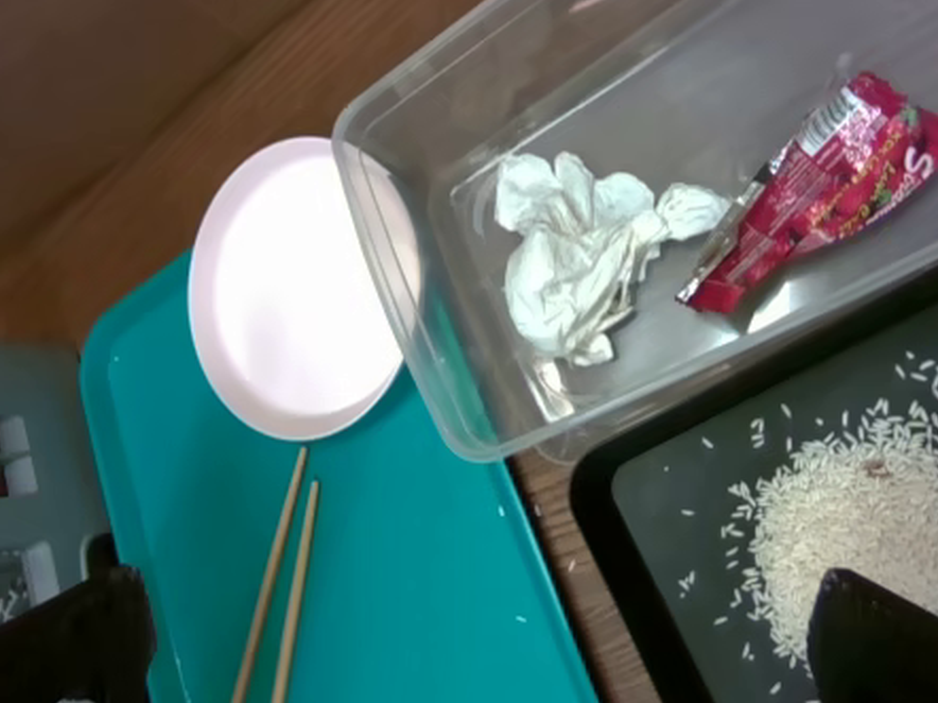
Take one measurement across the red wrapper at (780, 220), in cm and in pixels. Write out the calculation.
Real size ~ 13.1 cm
Endpoints: (684, 303), (916, 106)
Apparent size = sqrt((916 - 684)**2 + (303 - 106)**2) = 304 px
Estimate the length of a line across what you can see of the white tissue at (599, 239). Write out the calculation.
Real size ~ 10.1 cm
Endpoints: (569, 358), (616, 175)
Apparent size = sqrt((616 - 569)**2 + (358 - 175)**2) = 189 px
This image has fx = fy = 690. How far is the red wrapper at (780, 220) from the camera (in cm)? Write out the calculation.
Distance from the camera = focal length * real size / apparent size = 690 * 13.1 / 304 = 29.7 cm
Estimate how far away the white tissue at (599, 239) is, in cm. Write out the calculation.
Distance from the camera = focal length * real size / apparent size = 690 * 10.1 / 189 = 36.9 cm
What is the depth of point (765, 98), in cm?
34.2
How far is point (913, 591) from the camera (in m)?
0.29
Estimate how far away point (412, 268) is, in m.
0.32
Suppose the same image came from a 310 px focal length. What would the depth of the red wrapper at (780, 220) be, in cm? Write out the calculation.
Distance from the camera = focal length * real size / apparent size = 310 * 13.1 / 304 = 13.4 cm
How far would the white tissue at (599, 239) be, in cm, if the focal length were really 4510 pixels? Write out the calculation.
Distance from the camera = focal length * real size / apparent size = 4510 * 10.1 / 189 = 241.0 cm
